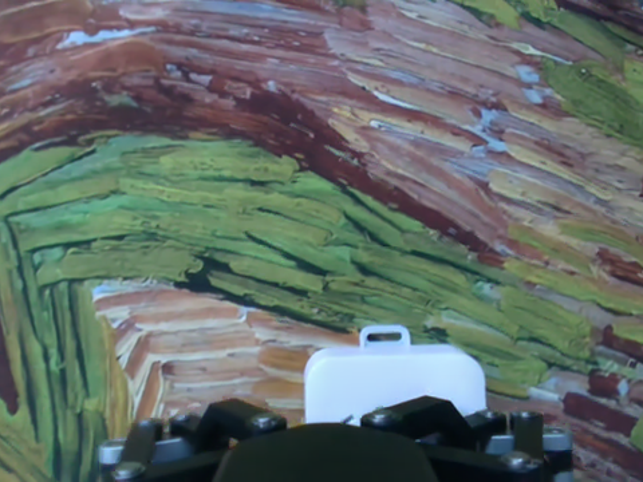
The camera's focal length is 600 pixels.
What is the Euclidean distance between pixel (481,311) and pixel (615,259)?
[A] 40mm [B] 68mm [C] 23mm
[B] 68mm

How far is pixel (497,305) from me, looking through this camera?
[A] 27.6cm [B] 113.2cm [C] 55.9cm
[A] 27.6cm

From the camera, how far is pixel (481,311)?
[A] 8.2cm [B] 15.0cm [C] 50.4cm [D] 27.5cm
[D] 27.5cm

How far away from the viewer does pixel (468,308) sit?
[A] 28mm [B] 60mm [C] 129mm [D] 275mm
[D] 275mm

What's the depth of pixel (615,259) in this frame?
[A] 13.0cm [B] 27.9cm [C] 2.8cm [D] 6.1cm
[B] 27.9cm

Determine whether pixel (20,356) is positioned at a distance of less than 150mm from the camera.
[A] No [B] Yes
[A] No

